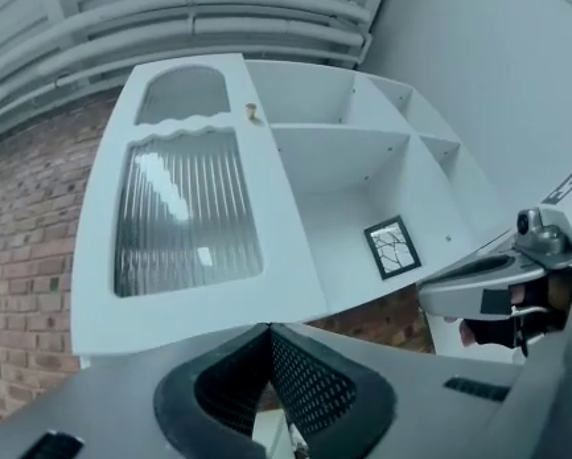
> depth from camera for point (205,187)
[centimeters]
Approximately 25.3 cm.
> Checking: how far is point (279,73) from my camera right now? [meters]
Approximately 0.510 m.
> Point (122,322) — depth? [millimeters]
Approximately 161 mm.
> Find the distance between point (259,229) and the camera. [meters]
Approximately 0.237 m.
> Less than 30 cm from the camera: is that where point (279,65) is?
No.
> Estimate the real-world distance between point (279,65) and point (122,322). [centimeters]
Approximately 68.8 cm.
